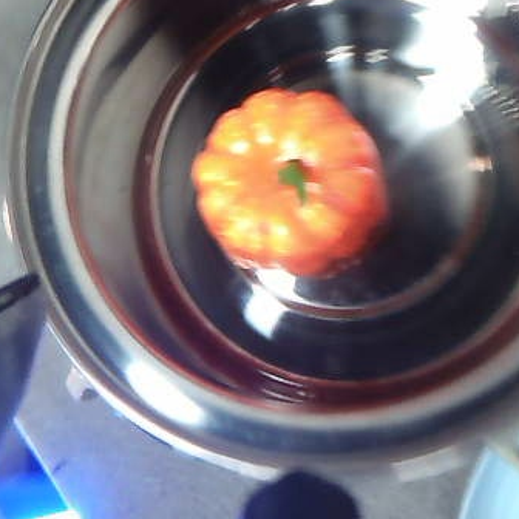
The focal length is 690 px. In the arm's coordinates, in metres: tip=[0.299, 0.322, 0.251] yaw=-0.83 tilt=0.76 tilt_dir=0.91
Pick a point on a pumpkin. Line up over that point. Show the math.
Pumpkin: pixel (291, 183)
Going straight down, the gripper lands at: (355, 378)
Error right in the picture ≈ -0.019 m
Error up in the picture ≈ 0.067 m
Picture right, in the arm's axes = (cos(yaw), sin(yaw)) = (cos(-0.83), sin(-0.83)) = (0.675, -0.738)
Picture up, in the arm's axes = (-sin(yaw), cos(yaw)) = (0.738, 0.675)
Move = error right × picture right + error up × picture up = -0.019 × (0.675, -0.738) + 0.067 × (0.738, 0.675) = (0.037, 0.059) m
Goal = tip + move = (0.299, 0.322) + (0.037, 0.059) = (0.336, 0.381) m
Length of the move = √(0.037² + 0.059²) = 0.070 m
Lined up to begin with (within 0.02 m)? 0.070 ≥ 0.02, so no
